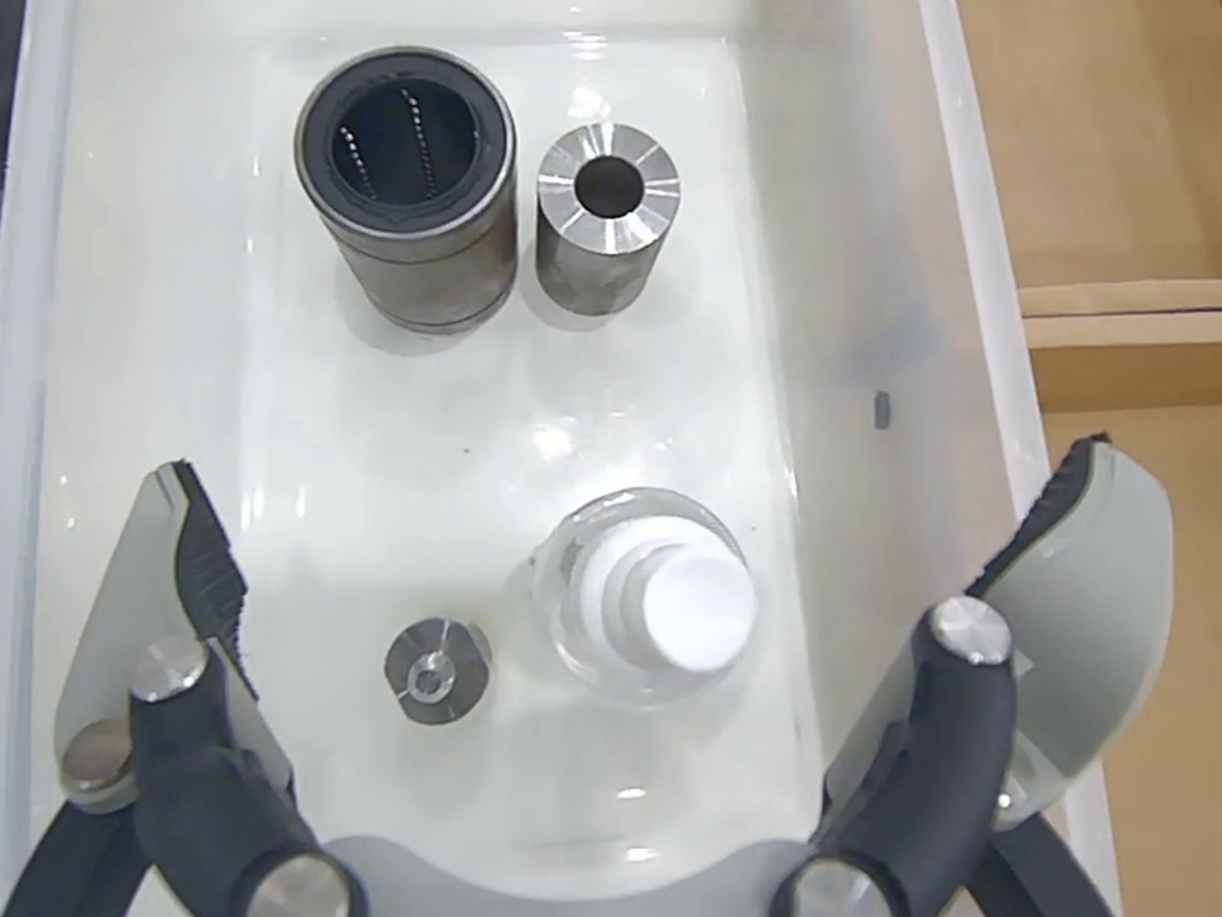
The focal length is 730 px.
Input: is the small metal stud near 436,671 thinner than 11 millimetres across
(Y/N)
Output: N
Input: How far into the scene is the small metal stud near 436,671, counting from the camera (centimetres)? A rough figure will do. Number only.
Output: 17
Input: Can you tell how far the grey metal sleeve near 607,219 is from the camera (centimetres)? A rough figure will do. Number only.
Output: 19
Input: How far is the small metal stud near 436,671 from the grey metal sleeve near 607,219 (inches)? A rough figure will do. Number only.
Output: 5
